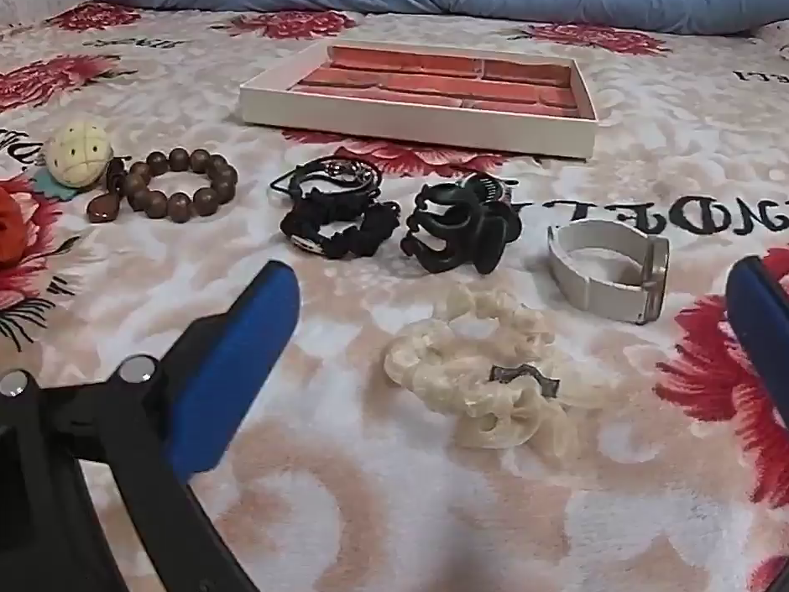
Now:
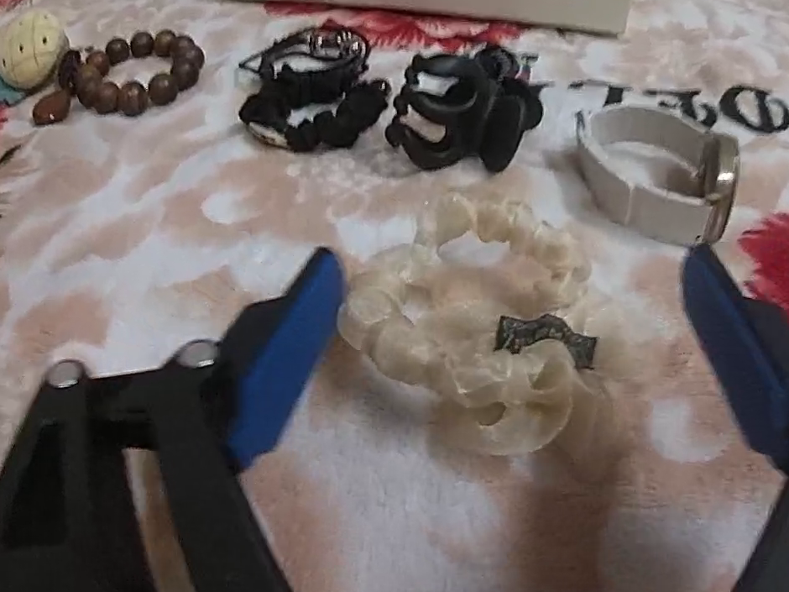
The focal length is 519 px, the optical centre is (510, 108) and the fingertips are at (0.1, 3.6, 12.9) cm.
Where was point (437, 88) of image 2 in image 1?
[439, 210]
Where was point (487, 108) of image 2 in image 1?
[478, 226]
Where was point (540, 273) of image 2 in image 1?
[519, 339]
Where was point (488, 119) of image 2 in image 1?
[479, 234]
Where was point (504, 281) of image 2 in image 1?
[495, 348]
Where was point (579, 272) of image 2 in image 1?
[546, 336]
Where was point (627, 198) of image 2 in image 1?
[585, 289]
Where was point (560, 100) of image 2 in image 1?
[536, 217]
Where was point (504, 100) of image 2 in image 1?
[491, 219]
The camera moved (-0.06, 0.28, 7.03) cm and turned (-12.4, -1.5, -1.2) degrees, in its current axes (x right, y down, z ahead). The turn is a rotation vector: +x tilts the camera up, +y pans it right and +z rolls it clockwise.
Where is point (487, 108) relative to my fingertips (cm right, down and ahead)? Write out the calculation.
In image 1: (478, 226)
Lens distortion: small
With the camera's turn undone = (478, 226) rotated by (12.4, 1.5, 1.2) degrees = (491, 111)
Shift in x = 491 - 487 = 4 px, too small to triangulate
Depth by eye ~ 20.6 cm
Right of the camera = (x - centre x) * depth / focal length = (487 - 510) * 20.6 / 519 = -0.9 cm
Down from the camera = (y - centre y) * depth / focal length = (108 - 108) * 20.6 / 519 = 0.0 cm
From the fingertips = (right, down, depth) - fingertips = (-0.9, 0.0, 20.6) - (0.1, 3.6, 12.9) = (-1.0, -3.6, 7.7) cm
Between the fingers? no
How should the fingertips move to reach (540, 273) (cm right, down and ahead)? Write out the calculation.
In image 1: (519, 339)
Lens distortion: too large to triangulate
Depth by eye ~ 14.6 cm
Right of the camera ~ 0.9 cm
Down from the camera ~ 4.8 cm
From the fingertips = (right, down, depth) - fingertips = (0.9, 4.8, 14.6) - (0.1, 3.6, 12.9) = (0.8, 1.2, 1.7) cm
Between the fingers? maybe
